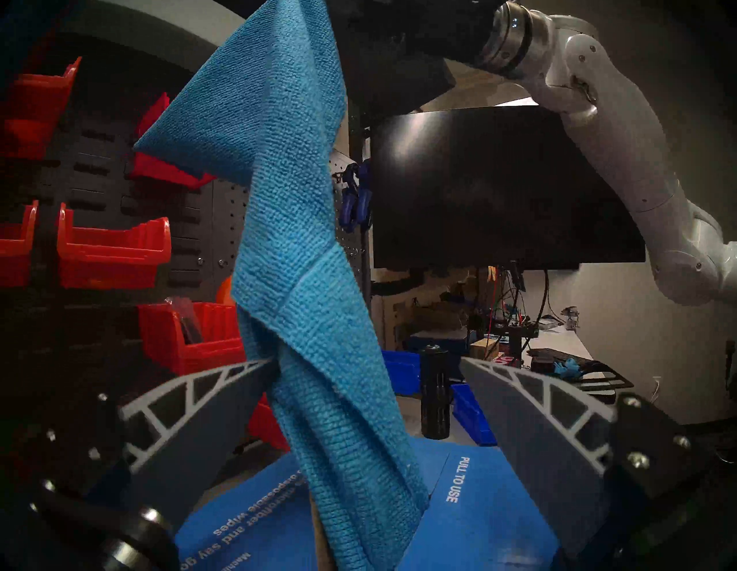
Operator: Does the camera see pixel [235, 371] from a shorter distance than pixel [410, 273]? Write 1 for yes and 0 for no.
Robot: 1
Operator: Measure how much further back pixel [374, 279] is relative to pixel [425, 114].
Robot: Around 29.2 cm deeper.
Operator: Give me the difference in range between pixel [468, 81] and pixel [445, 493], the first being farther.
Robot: 85.8 cm behind.
